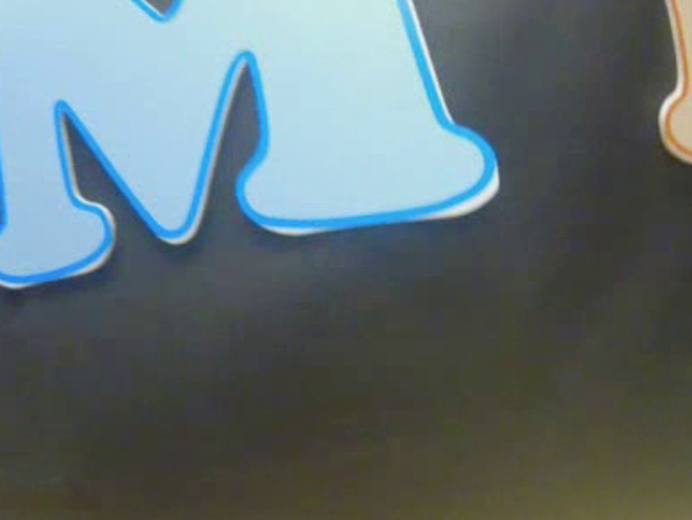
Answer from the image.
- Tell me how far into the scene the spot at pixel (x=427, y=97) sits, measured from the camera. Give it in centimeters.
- Around 31.5 cm.
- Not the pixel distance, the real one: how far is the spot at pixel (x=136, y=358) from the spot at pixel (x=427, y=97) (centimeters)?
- Around 26.8 cm.
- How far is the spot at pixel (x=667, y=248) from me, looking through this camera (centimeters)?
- Around 37.0 cm.
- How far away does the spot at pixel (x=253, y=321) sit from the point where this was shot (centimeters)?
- Around 36.0 cm.
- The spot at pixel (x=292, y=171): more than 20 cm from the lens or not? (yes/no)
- Yes.
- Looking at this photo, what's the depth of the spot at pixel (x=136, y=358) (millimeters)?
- Around 368 mm.
